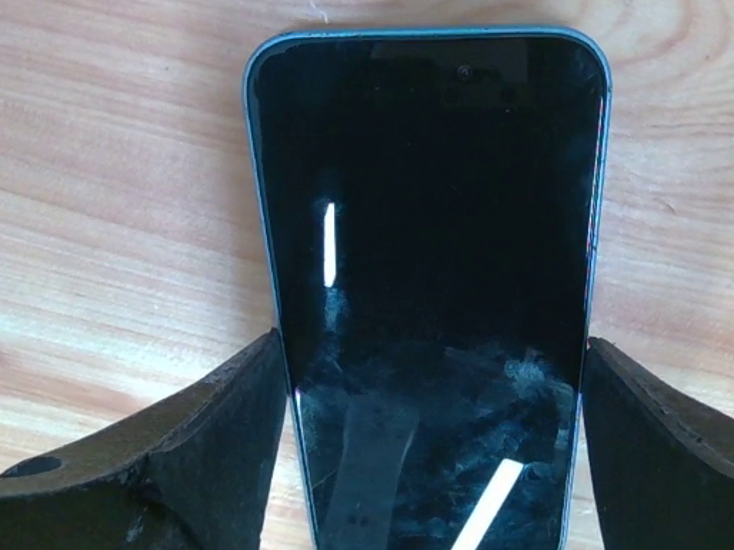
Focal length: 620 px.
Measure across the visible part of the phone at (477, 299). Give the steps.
Actual size ≈ 6.8 cm
Opposite edges: (277, 305), (588, 297)
Apparent size = √((588 − 277)² + (305 − 297)²) = 311 px
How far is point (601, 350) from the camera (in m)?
0.136
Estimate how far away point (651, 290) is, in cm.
15.4
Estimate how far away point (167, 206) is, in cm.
13.6
